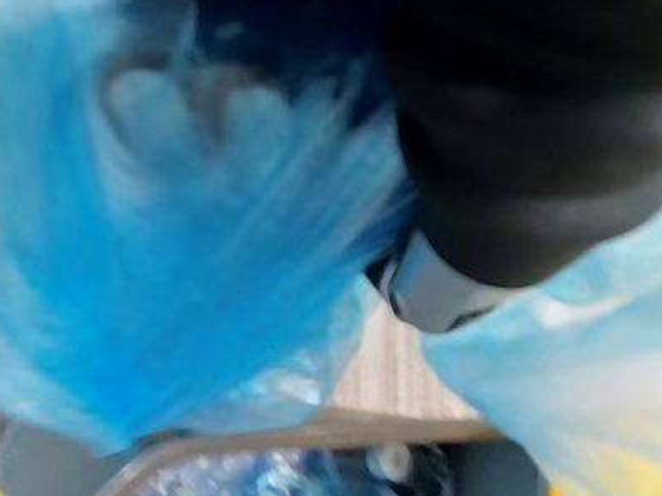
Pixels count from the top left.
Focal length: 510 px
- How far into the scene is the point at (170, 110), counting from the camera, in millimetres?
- 94 mm.
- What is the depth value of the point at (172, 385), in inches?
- 4 in.
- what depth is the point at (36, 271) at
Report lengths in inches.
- 4 in.
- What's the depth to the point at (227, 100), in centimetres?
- 9 cm.
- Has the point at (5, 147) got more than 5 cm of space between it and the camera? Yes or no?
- Yes.
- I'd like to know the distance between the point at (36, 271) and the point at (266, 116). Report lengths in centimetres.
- 6 cm.
